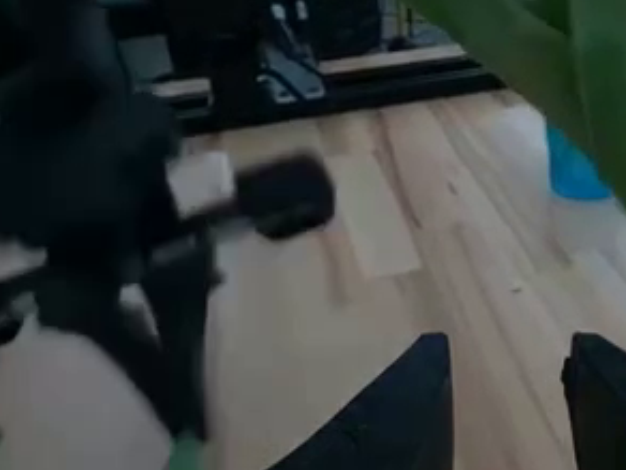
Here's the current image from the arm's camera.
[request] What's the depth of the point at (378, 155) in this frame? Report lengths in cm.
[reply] 62 cm
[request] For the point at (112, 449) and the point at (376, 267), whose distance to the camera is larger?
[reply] The point at (376, 267)
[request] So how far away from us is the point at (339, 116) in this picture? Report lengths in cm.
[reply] 71 cm
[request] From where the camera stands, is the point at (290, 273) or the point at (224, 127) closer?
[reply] The point at (290, 273)
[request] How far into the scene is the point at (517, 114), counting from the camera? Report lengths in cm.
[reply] 65 cm
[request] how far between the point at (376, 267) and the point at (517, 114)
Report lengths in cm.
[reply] 27 cm
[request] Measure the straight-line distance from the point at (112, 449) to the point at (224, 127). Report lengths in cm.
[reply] 40 cm
